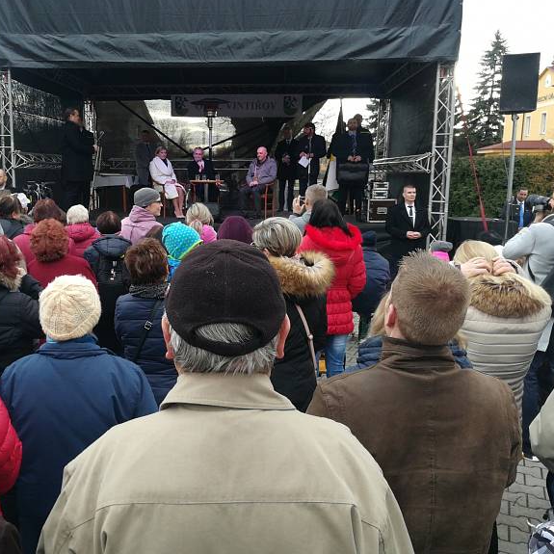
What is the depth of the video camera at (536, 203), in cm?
570.1
